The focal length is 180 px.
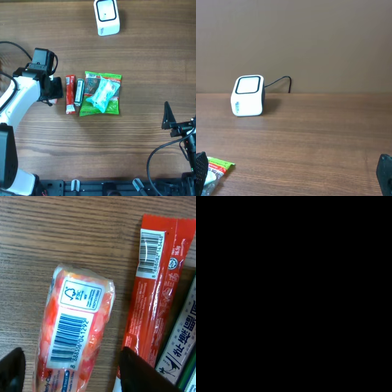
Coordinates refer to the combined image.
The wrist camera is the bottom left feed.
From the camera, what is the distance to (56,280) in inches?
3.04

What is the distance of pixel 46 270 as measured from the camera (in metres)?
0.122

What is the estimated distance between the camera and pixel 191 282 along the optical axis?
14.1 cm

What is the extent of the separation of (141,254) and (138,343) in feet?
0.212

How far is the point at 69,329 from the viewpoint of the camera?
0.257ft

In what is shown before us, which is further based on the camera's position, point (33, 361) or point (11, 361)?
point (33, 361)

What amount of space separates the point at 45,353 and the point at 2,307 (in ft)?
0.208

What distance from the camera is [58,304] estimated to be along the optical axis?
2.98 inches

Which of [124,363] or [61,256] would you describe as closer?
[124,363]

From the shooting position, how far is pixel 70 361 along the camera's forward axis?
8.3 centimetres

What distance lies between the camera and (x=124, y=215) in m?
0.123

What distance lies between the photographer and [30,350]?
0.134 m

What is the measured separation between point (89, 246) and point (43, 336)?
0.070 m

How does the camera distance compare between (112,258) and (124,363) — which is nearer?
(124,363)

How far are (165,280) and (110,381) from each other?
0.095 meters

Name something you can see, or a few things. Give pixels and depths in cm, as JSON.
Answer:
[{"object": "orange packet", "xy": [75, 305], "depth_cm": 7.6}]

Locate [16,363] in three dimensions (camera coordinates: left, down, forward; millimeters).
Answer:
(37, 32, 76)

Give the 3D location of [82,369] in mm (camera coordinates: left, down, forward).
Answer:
(7, 37, 86)
